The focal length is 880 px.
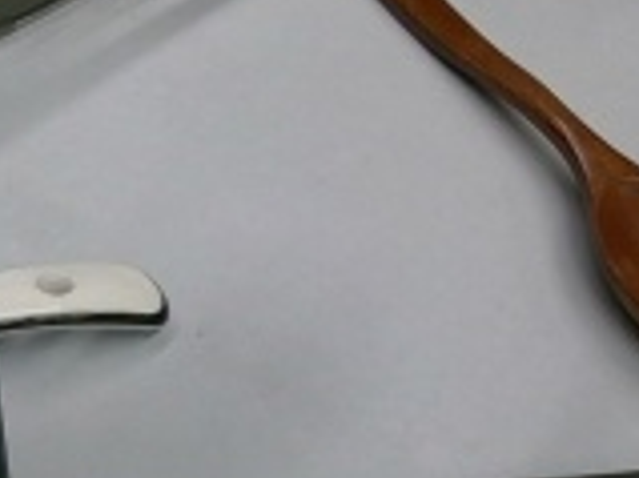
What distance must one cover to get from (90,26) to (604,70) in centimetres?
14.1

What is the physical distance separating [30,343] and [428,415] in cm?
7.4

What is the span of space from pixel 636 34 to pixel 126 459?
0.655 feet

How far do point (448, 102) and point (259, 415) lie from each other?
4.22 inches

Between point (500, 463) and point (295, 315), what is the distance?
0.049m

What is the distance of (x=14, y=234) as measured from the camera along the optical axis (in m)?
0.180

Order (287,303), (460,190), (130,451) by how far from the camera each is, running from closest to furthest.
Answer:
(130,451) < (287,303) < (460,190)

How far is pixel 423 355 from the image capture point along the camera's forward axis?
0.170 metres

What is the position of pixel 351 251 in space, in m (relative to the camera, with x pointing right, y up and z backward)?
(0.007, -0.003, -0.187)

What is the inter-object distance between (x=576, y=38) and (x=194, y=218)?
134mm

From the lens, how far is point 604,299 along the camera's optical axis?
186mm

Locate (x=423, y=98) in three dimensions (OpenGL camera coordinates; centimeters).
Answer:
(2.7, 3.6, -22.7)

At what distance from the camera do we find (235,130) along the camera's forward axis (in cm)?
21.0

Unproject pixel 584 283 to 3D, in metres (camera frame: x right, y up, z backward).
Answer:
(0.058, -0.010, -0.188)

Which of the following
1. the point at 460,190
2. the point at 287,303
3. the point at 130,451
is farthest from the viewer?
the point at 460,190

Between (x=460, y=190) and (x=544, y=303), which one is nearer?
(x=544, y=303)

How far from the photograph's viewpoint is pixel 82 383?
156 mm

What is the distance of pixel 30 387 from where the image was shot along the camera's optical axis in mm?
155

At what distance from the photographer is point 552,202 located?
20.5cm

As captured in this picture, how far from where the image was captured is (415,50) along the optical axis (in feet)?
0.793

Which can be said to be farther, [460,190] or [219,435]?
[460,190]

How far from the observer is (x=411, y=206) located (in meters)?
0.199
